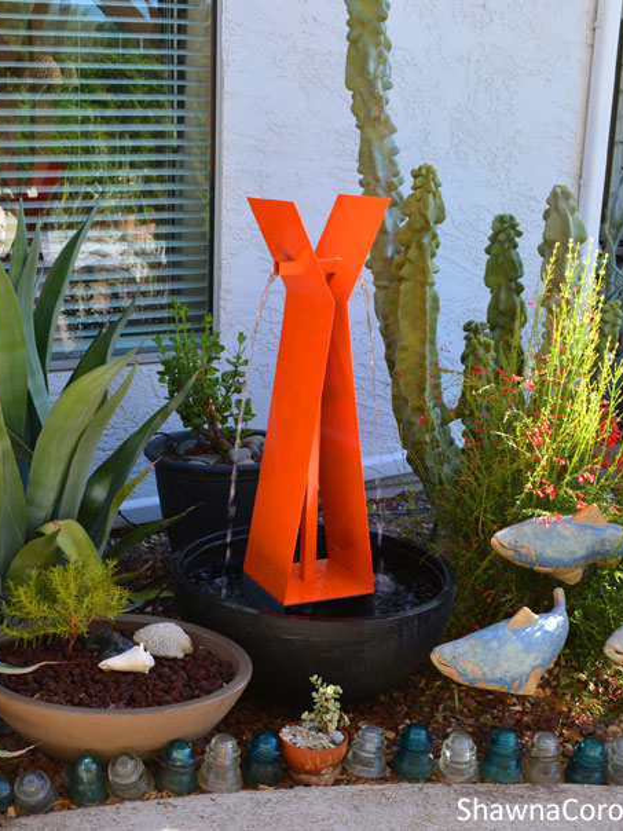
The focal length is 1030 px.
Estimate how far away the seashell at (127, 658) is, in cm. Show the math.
Edge pixels: (98, 663), (153, 666)
Physical size ~ 12.2 cm
Size in pixels = sqrt((153 - 98)**2 + (666 - 663)**2) = 55 px
Distance from the camera = focal length * physical size / size in pixels = 1030 * 12.2 / 55 = 228.5 cm
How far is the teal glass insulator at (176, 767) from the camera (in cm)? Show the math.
Edge pixels: (176, 739), (176, 796)
Physical size ~ 12.0 cm
Size in pixels = 796 - 739 = 57 px
Distance from the camera = focal length * physical size / size in pixels = 1030 * 12.0 / 57 = 216.8 cm
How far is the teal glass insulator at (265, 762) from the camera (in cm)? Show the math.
Edge pixels: (262, 730), (262, 786)
Physical size ~ 12.0 cm
Size in pixels = 786 - 730 = 56 px
Distance from the camera = focal length * physical size / size in pixels = 1030 * 12.0 / 56 = 220.7 cm
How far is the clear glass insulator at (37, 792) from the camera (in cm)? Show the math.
Edge pixels: (13, 794), (57, 794)
Physical size ~ 9.0 cm
Size in pixels = 57 - 13 = 44 px
Distance from the camera = focal length * physical size / size in pixels = 1030 * 9.0 / 44 = 210.7 cm
